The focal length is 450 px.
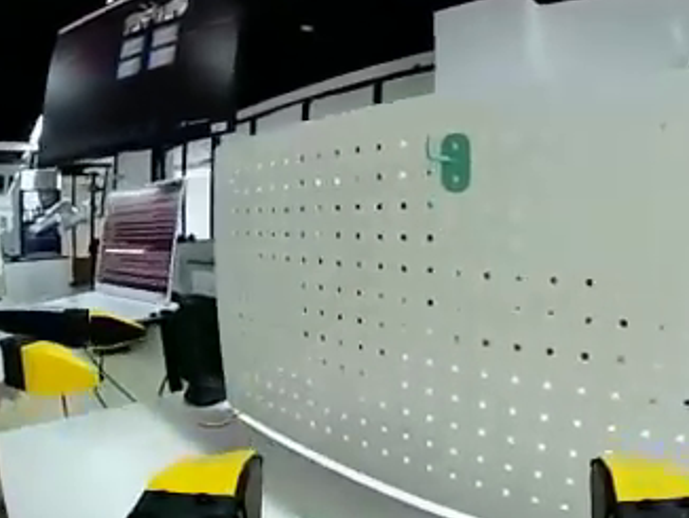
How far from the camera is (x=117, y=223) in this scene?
3.127ft

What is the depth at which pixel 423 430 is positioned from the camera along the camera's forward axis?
0.368 meters

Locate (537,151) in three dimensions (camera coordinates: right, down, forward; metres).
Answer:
(0.131, -0.074, 0.279)

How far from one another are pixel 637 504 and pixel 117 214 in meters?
1.093

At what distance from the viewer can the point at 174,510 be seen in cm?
7.4

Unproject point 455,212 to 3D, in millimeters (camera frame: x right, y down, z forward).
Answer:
(84, -35, 330)

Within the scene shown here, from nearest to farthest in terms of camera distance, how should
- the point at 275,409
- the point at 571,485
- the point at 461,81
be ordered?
the point at 571,485
the point at 275,409
the point at 461,81

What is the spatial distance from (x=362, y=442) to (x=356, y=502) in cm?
6.2

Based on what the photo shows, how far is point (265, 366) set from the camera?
528 mm

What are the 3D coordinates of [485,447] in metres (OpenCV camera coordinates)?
(0.109, 0.154, 0.327)

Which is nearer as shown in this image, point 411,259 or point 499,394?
point 499,394

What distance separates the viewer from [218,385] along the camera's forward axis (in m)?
0.650

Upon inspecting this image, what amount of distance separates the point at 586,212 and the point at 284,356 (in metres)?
0.356

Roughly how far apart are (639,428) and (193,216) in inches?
233.66

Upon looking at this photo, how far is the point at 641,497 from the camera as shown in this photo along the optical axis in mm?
67

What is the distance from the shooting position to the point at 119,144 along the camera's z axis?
796mm

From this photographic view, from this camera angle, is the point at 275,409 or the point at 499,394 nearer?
the point at 499,394

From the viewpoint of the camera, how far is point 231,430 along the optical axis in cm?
55.5

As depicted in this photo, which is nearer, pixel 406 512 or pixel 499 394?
pixel 499 394

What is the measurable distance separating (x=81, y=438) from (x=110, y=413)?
8.9cm

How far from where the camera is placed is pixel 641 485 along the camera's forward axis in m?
0.072

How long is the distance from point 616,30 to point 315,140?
271.0 cm

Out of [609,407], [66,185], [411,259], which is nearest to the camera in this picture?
[609,407]
